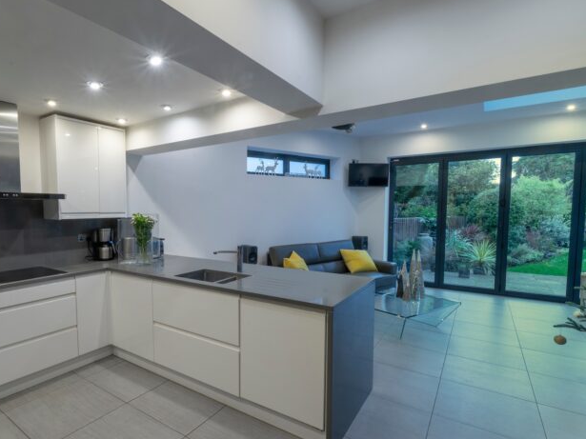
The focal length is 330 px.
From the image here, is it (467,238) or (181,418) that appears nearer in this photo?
(181,418)

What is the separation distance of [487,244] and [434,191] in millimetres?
1144

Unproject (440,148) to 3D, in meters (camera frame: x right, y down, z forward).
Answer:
(2.24, -1.14, 5.99)

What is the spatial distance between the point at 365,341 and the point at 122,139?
120 inches

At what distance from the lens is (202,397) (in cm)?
236

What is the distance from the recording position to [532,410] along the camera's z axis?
8.65ft

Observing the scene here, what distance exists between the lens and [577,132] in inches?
207

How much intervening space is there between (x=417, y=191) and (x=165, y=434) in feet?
18.6

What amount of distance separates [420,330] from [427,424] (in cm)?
181

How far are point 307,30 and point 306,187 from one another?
3668mm

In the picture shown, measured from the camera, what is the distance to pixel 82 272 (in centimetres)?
258

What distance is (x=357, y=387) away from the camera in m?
2.34

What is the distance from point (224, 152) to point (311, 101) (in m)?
2.28

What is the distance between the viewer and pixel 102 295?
2.75 meters

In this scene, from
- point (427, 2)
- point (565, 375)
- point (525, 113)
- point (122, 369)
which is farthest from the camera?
point (525, 113)

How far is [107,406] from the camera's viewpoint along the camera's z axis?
2.11m

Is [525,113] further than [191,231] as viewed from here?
Yes

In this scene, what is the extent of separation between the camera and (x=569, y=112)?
5317mm

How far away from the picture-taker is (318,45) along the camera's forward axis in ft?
7.31

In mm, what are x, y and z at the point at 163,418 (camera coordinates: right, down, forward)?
(-914, 1374, 2068)

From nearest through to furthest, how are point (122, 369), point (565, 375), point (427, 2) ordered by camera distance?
1. point (427, 2)
2. point (122, 369)
3. point (565, 375)

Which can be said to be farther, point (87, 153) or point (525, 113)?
point (525, 113)

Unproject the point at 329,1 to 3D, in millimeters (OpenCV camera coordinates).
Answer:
(168, -1303, 2098)
